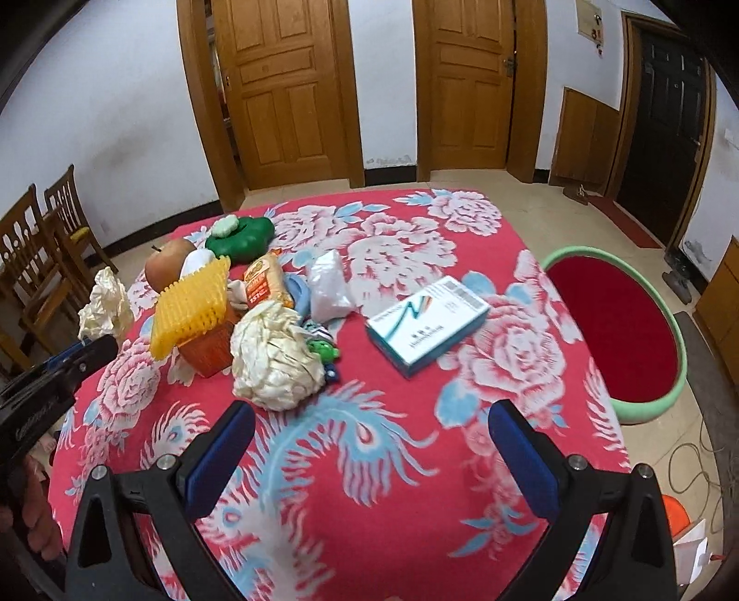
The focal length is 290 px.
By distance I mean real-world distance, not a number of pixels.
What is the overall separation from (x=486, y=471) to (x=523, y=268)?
216mm

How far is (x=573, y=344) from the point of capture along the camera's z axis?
7.97 inches

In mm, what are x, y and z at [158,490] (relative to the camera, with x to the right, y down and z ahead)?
(-56, 45, 49)

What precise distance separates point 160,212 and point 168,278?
77.72 inches

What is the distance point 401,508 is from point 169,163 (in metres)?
2.110

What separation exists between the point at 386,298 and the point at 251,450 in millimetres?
168

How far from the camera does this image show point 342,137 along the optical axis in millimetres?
1611

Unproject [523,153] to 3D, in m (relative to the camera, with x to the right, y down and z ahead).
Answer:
(1.198, -1.316, 1.698)

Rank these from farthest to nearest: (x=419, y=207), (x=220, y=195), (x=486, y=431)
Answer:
1. (x=220, y=195)
2. (x=419, y=207)
3. (x=486, y=431)

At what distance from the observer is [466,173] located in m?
1.891

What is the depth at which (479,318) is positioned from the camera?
0.212m

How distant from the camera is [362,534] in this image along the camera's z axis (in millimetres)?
129

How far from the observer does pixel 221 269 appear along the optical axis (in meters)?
0.205

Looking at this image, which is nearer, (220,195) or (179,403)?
(179,403)

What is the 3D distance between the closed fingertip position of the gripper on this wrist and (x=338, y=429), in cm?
6.2

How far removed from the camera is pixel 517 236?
314 mm

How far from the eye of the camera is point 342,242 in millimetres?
319

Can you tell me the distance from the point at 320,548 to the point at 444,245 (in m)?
0.303

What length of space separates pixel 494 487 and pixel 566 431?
0.225 feet

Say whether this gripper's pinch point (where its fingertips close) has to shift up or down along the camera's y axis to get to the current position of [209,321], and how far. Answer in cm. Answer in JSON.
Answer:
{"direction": "up", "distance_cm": 3.6}

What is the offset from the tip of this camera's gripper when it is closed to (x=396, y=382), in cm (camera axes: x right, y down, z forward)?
(1.7, 0.6, 6.8)

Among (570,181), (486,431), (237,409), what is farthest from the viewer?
(570,181)

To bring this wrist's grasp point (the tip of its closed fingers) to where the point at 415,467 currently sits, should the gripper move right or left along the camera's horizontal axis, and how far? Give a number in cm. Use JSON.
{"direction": "right", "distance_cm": 2.7}

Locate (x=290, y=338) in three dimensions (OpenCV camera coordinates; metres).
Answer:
(-0.050, 0.011, 0.173)

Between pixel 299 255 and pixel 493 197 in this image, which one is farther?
pixel 493 197

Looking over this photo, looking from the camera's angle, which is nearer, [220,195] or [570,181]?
[220,195]

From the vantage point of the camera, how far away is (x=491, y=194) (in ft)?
5.358
